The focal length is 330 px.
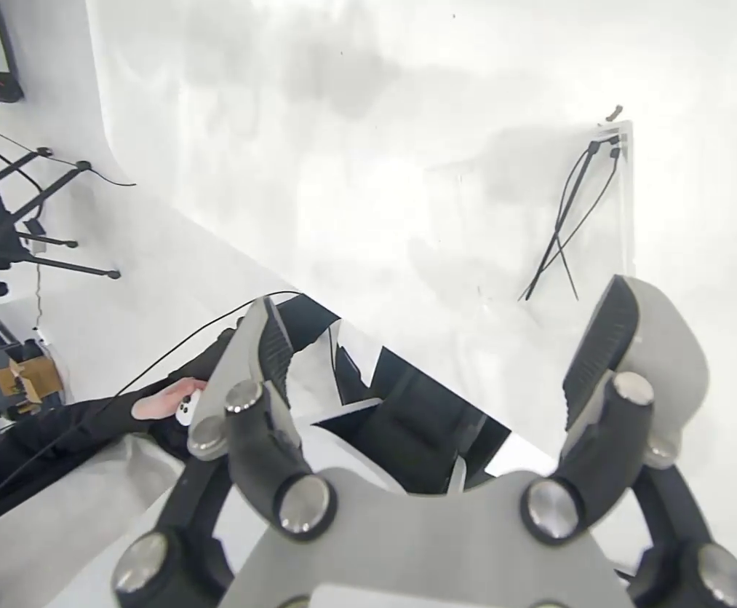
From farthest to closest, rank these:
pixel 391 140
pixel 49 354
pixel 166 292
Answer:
1. pixel 49 354
2. pixel 166 292
3. pixel 391 140

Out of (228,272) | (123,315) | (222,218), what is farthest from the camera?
(123,315)

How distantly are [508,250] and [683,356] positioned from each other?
0.132 m

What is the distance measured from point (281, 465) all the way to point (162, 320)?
7.953ft

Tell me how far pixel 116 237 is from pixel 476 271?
250.2 cm

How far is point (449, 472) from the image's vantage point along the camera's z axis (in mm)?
585

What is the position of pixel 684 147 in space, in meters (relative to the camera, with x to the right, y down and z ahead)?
(0.146, -0.072, 0.118)

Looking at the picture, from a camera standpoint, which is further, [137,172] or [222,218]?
[137,172]

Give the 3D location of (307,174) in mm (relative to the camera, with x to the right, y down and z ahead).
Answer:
(-45, -103, 261)

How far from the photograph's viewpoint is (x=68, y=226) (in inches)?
98.56

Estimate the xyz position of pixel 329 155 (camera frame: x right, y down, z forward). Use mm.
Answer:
(-26, -112, 242)

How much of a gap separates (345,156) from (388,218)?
5.5cm

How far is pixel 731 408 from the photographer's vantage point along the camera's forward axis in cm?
14.4

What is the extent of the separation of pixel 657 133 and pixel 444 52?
0.121 meters

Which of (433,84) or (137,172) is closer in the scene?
(433,84)

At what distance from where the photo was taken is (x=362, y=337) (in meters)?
0.769

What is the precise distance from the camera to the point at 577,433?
2.66 inches

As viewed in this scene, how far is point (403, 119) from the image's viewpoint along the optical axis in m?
0.197

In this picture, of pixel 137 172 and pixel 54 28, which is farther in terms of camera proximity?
pixel 54 28

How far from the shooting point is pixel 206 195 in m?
0.345

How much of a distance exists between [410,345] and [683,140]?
210 millimetres

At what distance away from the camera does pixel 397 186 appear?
21.8 centimetres

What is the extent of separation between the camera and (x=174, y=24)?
285 millimetres
